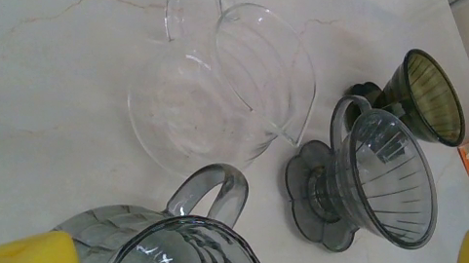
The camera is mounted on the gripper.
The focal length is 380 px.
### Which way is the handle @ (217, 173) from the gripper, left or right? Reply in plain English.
The side of the gripper that the handle @ (217, 173) is on is the left.

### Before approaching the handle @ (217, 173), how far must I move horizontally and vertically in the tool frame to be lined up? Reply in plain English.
The alignment correction needed for the handle @ (217, 173) in the gripper frame is 26 mm left and 53 mm down.

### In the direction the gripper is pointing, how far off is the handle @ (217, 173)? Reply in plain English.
Counting only the direction the gripper points, the handle @ (217, 173) is ahead of the jaw tips by 105 mm.

